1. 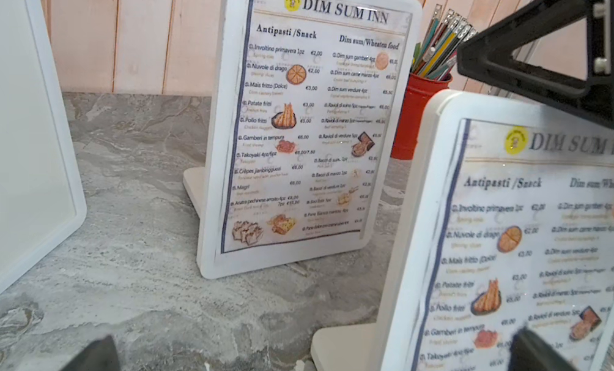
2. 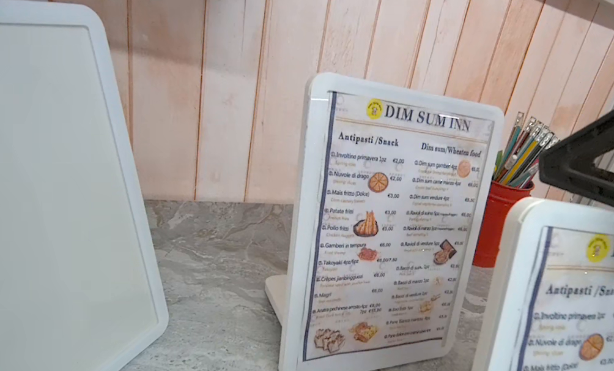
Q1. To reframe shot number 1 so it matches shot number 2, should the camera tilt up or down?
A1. Up.

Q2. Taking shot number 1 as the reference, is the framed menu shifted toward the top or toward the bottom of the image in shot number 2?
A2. Toward the bottom.

